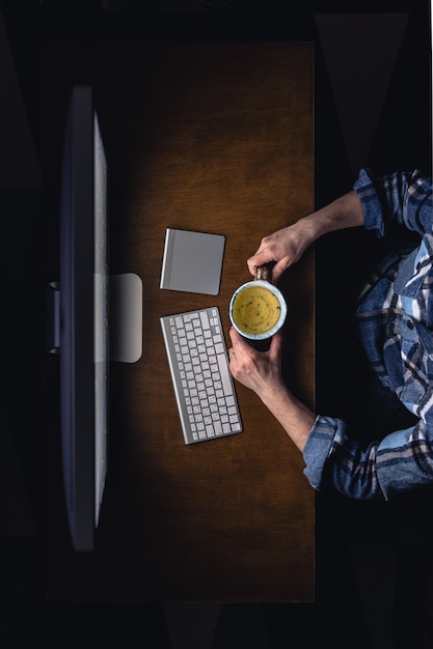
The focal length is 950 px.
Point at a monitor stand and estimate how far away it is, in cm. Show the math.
Position in the image: (117, 316)
Edge pixels: (48, 318), (142, 317)
Size in the image = √((142 - 48)² + (318 - 317)²) = 94 px
True size ≈ 18.6 cm
Distance = focal length · true size / size in the image = 950 · 18.6 / 94 = 188.0 cm
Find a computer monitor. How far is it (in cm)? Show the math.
Position in the image: (88, 316)
Edge pixels: (88, 86), (88, 549)
Size in the image = 549 - 86 = 463 px
True size ≈ 71.9 cm
Distance = focal length · true size / size in the image = 950 · 71.9 / 463 = 147.5 cm
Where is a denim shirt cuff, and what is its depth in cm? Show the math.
Position in the image: (320, 447)
Edge pixels: (310, 484), (329, 417)
Size in the image = √((329 - 310)² + (484 - 417)²) = 70 px
True size ≈ 13.5 cm
Distance = focal length · true size / size in the image = 950 · 13.5 / 70 = 183.2 cm
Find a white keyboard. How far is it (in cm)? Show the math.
Position in the image: (200, 374)
Edge pixels: (189, 311), (213, 439)
Size in the image = √((213 - 189)² + (439 - 311)²) = 130 px
True size ≈ 25.6 cm
Distance = focal length · true size / size in the image = 950 · 25.6 / 130 = 187.1 cm
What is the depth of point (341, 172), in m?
2.472
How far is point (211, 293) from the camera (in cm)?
188.1
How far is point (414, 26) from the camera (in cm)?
247.8
